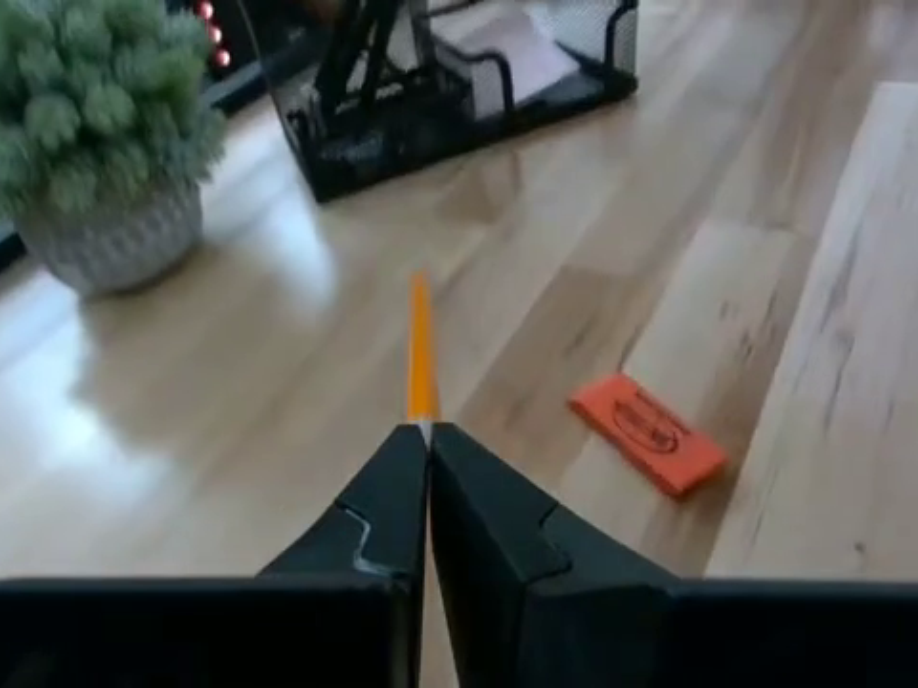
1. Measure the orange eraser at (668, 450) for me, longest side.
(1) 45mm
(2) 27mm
(1) 45mm
